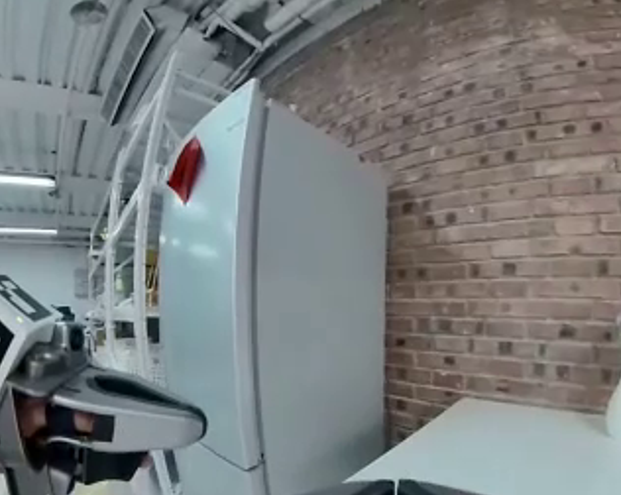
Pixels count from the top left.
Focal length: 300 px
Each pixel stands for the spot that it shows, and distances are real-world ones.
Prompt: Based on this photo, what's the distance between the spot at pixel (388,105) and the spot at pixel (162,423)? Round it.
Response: Around 129 cm, point to point.

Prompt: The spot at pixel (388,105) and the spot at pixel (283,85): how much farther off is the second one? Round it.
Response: Roughly 65 cm.

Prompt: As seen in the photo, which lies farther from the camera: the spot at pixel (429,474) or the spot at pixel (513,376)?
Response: The spot at pixel (513,376) is more distant.

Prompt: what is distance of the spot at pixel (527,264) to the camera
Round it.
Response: Depth: 69 cm.

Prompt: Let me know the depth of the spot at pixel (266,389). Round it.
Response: The spot at pixel (266,389) sits about 60 cm away.

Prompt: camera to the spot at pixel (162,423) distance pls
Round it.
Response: Somewhere near 17 cm.

